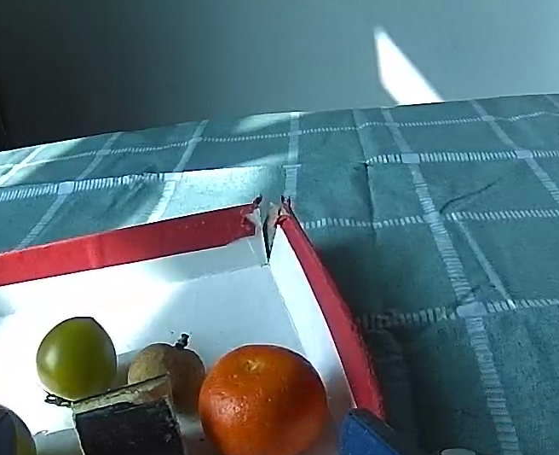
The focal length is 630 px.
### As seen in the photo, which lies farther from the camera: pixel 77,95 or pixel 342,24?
pixel 77,95

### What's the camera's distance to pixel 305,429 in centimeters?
20.6 cm

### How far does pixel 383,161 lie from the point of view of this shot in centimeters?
47.7 cm

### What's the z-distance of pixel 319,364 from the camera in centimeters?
25.6 cm

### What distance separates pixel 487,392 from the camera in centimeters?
23.5 cm

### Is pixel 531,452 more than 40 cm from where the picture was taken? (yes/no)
no

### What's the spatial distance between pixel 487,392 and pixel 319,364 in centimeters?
7.0 cm

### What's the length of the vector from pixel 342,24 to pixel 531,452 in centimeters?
96.4 cm

